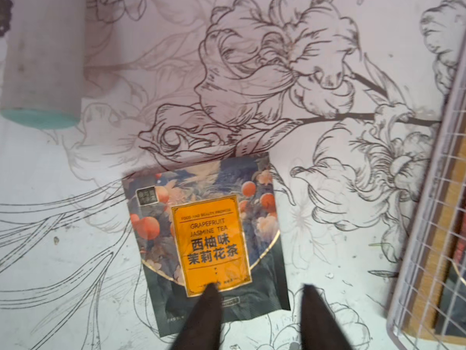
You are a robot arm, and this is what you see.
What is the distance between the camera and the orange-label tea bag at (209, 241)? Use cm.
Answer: 14.5 centimeters.
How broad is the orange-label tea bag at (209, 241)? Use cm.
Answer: 3.7 centimeters.
